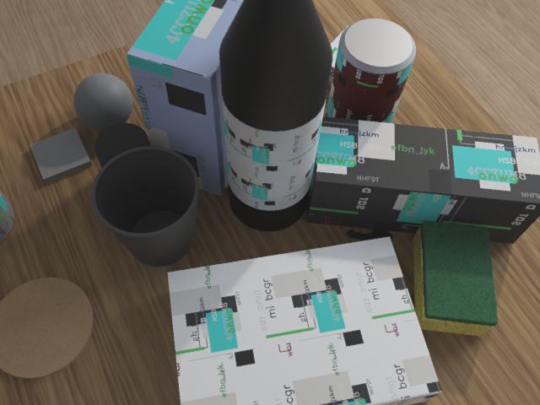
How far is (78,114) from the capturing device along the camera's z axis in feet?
1.703

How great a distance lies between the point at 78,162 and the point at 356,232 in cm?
27.6

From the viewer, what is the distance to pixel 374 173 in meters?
0.447

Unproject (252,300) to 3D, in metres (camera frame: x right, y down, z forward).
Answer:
(-0.014, 0.078, 0.426)

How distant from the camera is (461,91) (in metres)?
0.593

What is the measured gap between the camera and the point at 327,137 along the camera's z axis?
0.464m

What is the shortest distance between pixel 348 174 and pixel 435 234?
0.094 m

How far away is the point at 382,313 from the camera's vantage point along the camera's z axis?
42.4 centimetres

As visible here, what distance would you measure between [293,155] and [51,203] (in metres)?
0.251

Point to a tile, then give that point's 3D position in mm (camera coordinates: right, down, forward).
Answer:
[60,155], at (-206, -46, 524)

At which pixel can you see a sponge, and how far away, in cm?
(454, 278), 44.1 cm

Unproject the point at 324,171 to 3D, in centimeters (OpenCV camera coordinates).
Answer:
(4.5, -2.6, 44.6)

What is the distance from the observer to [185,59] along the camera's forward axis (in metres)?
0.387

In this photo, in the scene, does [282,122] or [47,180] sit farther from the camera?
[47,180]

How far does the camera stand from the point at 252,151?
39.3cm

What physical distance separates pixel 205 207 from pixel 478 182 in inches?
9.63

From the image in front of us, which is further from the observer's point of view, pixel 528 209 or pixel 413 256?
pixel 413 256

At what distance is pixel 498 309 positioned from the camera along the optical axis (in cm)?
46.5

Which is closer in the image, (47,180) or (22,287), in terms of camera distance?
(22,287)
